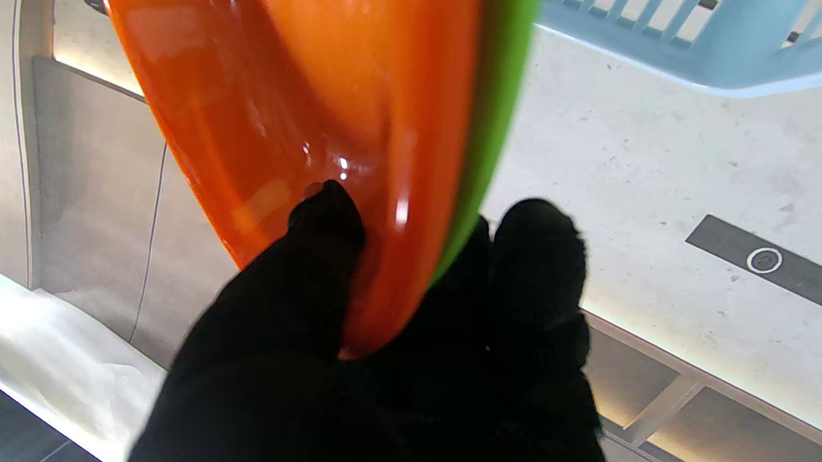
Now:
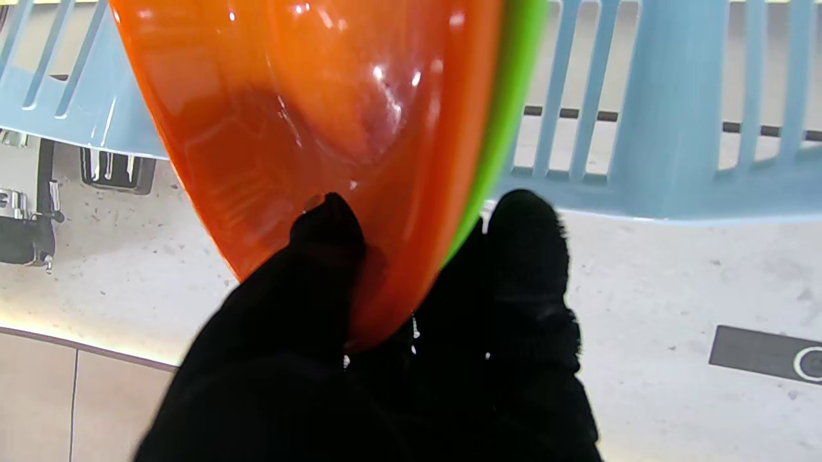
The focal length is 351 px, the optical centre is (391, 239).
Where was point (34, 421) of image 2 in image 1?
[126, 162]
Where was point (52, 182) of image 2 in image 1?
out of view
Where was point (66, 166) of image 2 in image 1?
out of view
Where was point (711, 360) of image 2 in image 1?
[688, 239]
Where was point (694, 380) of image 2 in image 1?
[667, 250]
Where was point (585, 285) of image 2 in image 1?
[620, 157]
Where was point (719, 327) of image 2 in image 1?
[707, 216]
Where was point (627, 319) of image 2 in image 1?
[639, 193]
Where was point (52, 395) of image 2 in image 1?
[143, 144]
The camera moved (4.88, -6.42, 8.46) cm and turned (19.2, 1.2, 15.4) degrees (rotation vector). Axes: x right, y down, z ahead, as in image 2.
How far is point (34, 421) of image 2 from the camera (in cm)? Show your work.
In image 1: (126, 162)
Lens distortion: too large to triangulate
Estimated depth ~ 46.2 cm
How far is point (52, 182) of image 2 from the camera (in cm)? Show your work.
In image 1: out of view, so can't triangulate
Estimated depth ~ 42.5 cm
